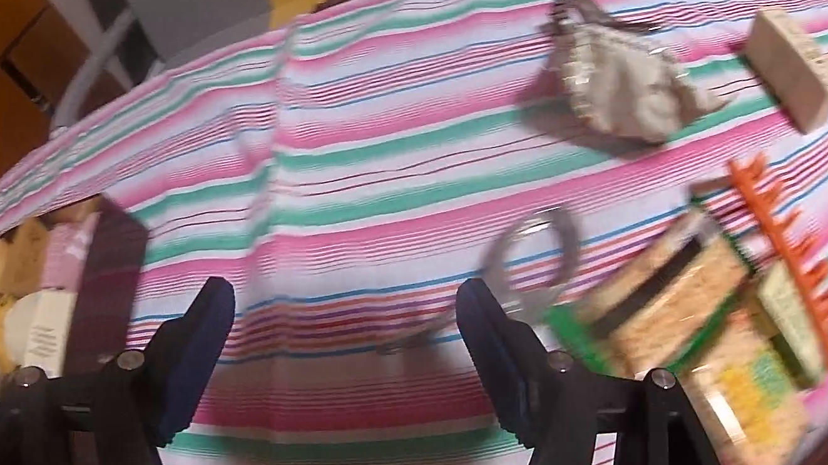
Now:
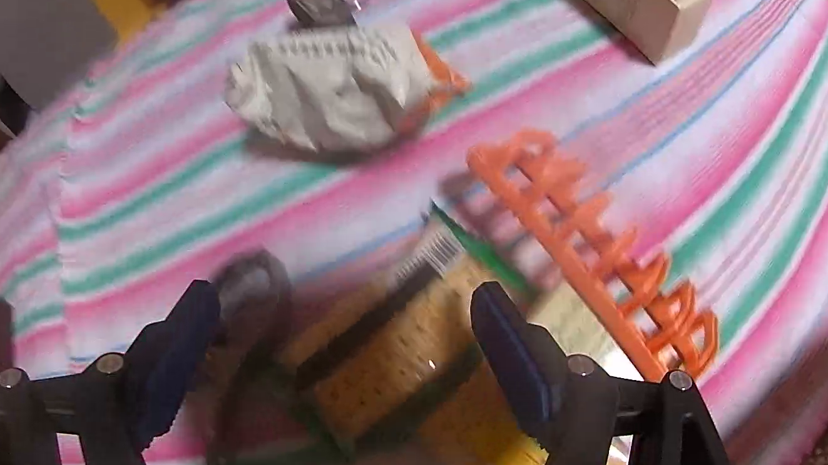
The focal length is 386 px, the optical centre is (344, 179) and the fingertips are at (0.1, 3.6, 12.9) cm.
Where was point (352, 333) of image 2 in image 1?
[650, 283]
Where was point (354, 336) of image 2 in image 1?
[651, 286]
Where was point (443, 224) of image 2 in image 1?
[702, 212]
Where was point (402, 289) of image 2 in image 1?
[683, 254]
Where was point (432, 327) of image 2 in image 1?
[703, 286]
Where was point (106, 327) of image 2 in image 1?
[333, 264]
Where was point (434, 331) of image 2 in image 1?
[705, 289]
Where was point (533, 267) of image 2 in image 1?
[755, 254]
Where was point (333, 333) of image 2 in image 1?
[633, 283]
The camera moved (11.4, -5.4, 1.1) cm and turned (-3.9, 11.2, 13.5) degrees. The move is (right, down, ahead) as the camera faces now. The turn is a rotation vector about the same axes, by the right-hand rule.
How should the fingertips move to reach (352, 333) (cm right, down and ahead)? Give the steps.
Same point in image 1: (650, 283)
Lens distortion: too large to triangulate
Depth by eye: about 14.4 cm
Right of the camera: about 0.3 cm
Down from the camera: about 6.1 cm
From the fingertips = (right, down, depth) - fingertips = (0.3, 6.1, 14.4) - (0.1, 3.6, 12.9) = (0.2, 2.5, 1.5) cm
Between the fingers? no
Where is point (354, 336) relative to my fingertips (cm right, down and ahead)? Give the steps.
Same point in image 1: (651, 286)
Lens distortion: too large to triangulate
Depth by eye: about 14.4 cm
Right of the camera: about 0.4 cm
Down from the camera: about 6.2 cm
From the fingertips = (right, down, depth) - fingertips = (0.4, 6.2, 14.4) - (0.1, 3.6, 12.9) = (0.3, 2.6, 1.5) cm
Between the fingers? no
